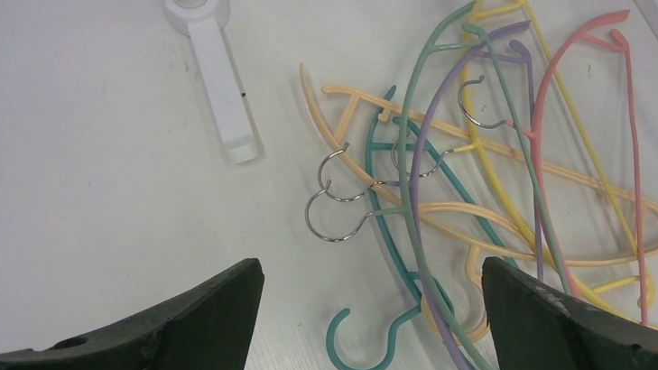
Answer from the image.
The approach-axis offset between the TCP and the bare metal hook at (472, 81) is 28.9 cm.
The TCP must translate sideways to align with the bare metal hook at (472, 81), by 10.5 cm right.
